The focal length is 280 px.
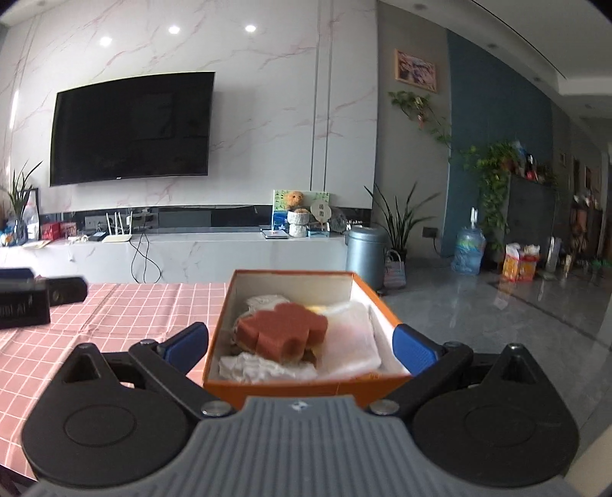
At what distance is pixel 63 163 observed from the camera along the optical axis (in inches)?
53.48

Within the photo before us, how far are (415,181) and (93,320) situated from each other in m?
2.271

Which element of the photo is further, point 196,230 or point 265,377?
point 196,230

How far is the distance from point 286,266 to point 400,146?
4.231 feet

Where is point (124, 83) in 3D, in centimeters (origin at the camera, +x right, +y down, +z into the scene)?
(-114.4, -113.1, 133.9)

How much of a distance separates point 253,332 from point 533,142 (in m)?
3.791

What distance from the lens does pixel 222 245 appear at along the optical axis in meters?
1.641

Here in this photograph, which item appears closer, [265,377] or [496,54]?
[265,377]

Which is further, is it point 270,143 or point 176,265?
point 270,143

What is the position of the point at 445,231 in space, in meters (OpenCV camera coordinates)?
(1.286, -0.232, 2.305)

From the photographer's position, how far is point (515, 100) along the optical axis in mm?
2177

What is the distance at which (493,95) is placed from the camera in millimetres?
2096

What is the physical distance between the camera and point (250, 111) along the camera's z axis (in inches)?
67.13

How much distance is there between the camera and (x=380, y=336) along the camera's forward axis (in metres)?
0.363

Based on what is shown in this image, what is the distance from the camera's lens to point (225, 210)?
1.847 metres

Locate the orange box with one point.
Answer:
[306, 388]

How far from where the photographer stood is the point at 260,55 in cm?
160.2

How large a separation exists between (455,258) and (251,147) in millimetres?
1906
